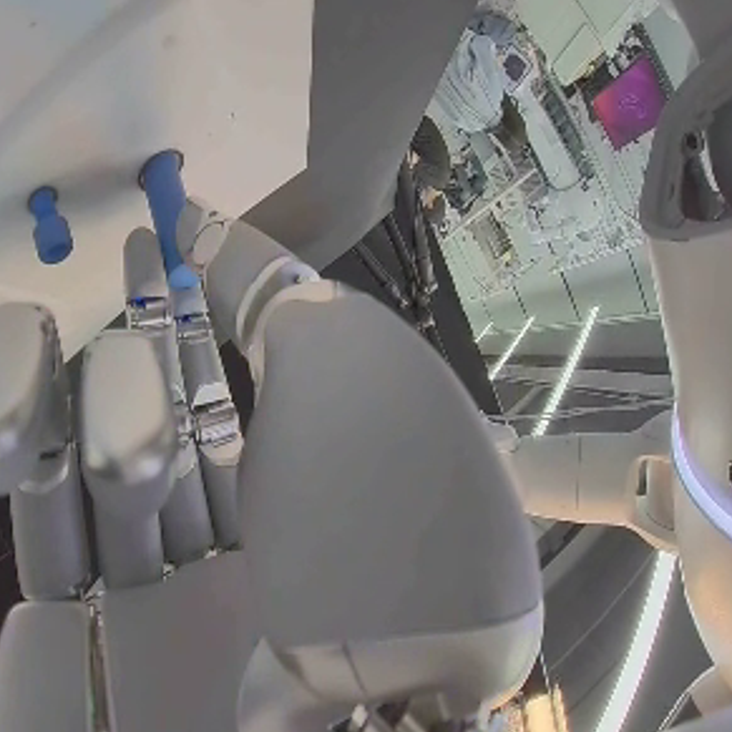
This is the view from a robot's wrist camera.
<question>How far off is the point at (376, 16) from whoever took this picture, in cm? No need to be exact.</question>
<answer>Roughly 14cm.</answer>
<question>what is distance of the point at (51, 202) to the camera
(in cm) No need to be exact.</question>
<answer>Roughly 7cm.</answer>
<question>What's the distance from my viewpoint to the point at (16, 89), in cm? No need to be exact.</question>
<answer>Roughly 4cm.</answer>
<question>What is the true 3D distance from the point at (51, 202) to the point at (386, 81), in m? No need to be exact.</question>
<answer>Roughly 0.21m.</answer>
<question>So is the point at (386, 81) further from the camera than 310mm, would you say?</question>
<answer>No.</answer>
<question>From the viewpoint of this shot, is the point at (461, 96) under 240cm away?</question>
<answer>Yes.</answer>
